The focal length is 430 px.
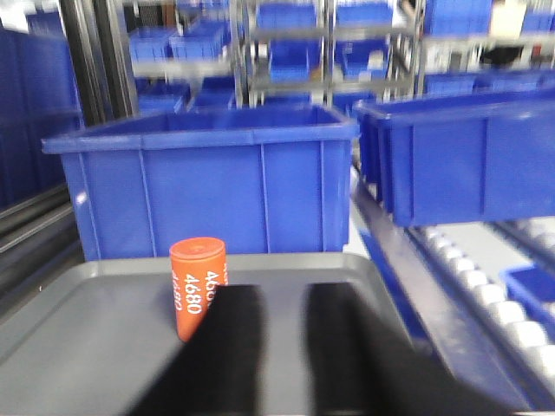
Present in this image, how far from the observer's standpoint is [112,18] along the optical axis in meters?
0.86

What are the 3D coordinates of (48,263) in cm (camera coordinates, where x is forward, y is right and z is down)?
(57.3, -30.5, 9.3)

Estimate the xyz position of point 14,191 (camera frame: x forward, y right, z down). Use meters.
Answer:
(0.809, -0.494, -0.004)

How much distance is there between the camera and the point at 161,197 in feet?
1.66

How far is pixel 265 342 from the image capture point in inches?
15.18

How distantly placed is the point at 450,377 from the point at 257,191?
1.427 feet

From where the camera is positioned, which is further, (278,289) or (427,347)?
(278,289)

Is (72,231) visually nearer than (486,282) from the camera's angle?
No

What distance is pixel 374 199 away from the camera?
0.73 meters

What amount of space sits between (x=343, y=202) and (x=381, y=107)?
39.8 cm

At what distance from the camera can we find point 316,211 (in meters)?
0.51

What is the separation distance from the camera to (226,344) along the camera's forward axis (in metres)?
0.08

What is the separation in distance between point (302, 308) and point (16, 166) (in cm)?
66.7

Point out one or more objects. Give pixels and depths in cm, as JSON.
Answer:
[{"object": "capacitor", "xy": [193, 286], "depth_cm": 35.8}, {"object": "roller track", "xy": [472, 282], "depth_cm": 47.5}, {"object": "large blue bin", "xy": [208, 185], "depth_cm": 50.4}, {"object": "dark grey tray", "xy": [79, 338], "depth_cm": 38.7}]

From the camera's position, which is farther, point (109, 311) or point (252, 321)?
point (109, 311)

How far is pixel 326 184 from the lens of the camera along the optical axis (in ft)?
1.63

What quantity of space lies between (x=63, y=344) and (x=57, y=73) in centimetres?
73.8

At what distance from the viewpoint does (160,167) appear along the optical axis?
1.624ft
